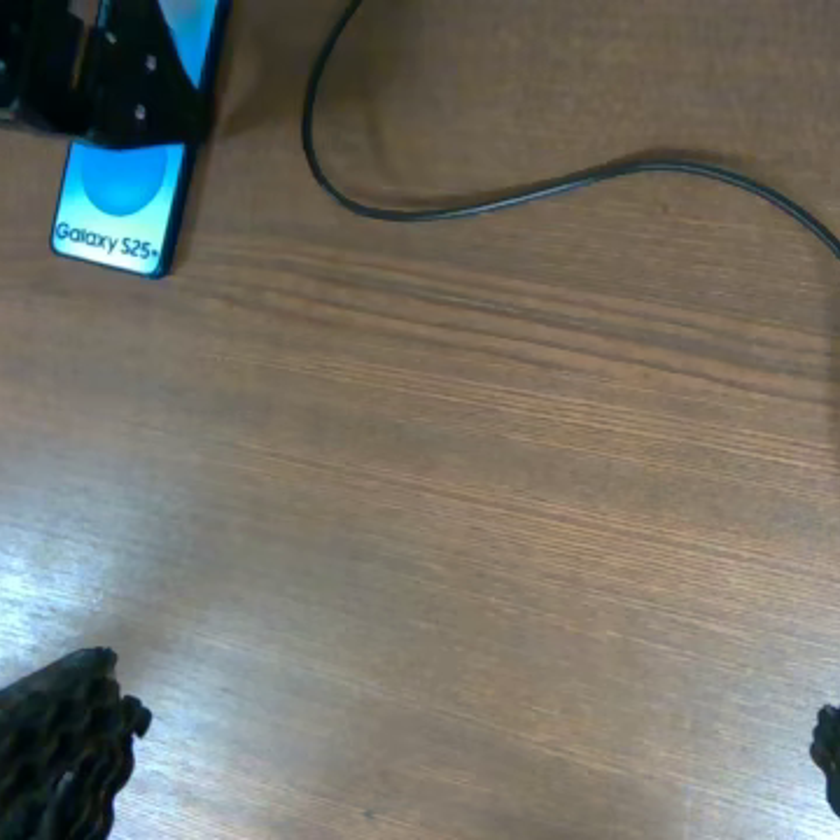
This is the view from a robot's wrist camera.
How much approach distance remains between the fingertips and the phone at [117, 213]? 33.2 cm
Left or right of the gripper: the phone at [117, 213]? Left
